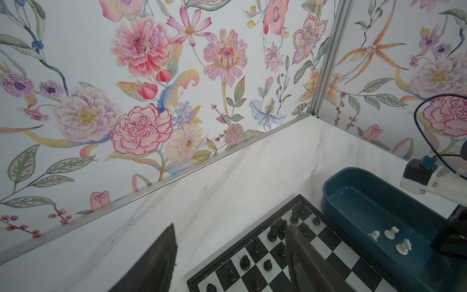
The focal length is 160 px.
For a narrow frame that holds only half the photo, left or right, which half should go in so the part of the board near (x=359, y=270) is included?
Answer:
right
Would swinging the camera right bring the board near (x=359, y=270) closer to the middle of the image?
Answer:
yes
